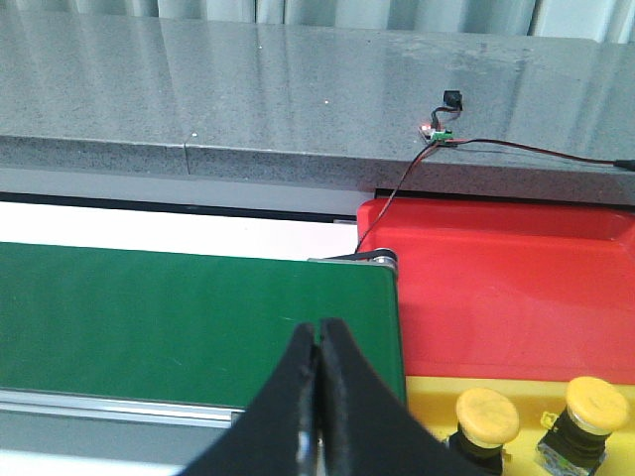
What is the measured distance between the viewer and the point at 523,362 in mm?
428

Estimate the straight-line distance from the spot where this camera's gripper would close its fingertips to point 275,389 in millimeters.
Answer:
35

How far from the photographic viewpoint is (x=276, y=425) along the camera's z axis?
0.07 metres

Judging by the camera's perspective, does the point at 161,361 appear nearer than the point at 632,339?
Yes

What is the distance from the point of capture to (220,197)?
23.77 inches

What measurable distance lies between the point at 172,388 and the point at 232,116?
391 mm

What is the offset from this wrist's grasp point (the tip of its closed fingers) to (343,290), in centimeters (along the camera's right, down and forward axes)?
(2.1, 2.0, 28.1)

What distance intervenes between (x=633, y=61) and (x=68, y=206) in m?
0.97

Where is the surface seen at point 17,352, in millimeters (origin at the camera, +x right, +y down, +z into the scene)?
(-203, 86, 336)

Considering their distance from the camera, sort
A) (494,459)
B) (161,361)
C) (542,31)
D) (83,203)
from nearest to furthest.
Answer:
1. (494,459)
2. (161,361)
3. (83,203)
4. (542,31)

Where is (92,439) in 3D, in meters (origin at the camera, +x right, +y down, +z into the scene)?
(-0.163, 0.157, 0.363)

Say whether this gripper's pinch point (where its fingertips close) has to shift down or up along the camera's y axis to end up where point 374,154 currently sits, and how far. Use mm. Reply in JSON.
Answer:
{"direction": "up", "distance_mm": 113}

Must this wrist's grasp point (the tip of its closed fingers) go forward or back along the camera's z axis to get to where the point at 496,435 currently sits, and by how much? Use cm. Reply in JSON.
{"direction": "forward", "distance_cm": 17.3}

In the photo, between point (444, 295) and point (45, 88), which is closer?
point (444, 295)

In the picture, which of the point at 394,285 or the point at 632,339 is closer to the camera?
the point at 394,285

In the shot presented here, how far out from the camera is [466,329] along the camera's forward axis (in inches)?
18.04

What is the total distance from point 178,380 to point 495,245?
396 millimetres

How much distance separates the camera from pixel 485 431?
29.0 cm

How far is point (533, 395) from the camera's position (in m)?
0.37

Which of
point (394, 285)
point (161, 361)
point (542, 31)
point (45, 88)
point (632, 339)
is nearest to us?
point (161, 361)

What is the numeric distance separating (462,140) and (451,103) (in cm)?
11.5

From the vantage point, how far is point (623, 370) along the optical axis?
0.42 meters

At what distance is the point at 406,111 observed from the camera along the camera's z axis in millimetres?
655

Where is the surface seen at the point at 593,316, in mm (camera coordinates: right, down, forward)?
(271, 87, 477)

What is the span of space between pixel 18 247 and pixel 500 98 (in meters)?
0.63

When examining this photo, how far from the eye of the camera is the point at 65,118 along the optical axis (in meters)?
0.60

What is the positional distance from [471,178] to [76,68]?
0.61m
